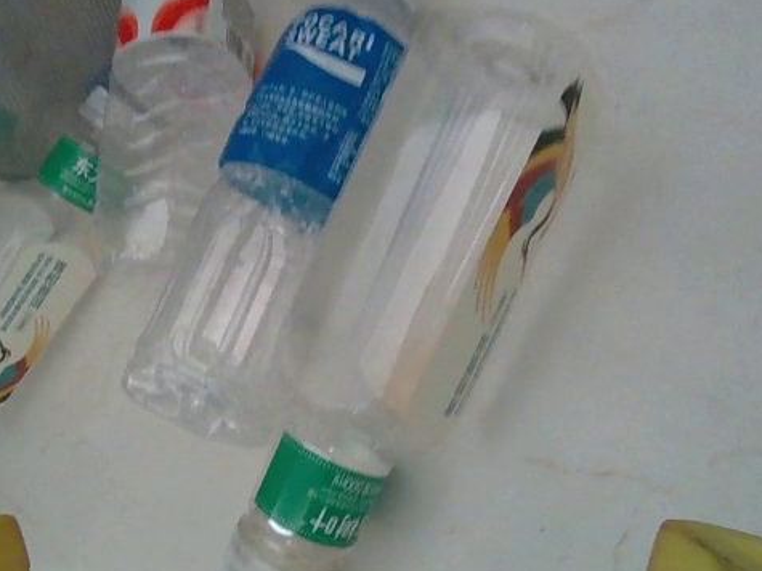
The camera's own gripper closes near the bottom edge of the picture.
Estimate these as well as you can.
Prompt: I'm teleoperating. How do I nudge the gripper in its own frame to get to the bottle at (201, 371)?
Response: Left by 48 mm, down by 44 mm and forward by 124 mm

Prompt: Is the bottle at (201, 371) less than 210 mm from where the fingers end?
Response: Yep

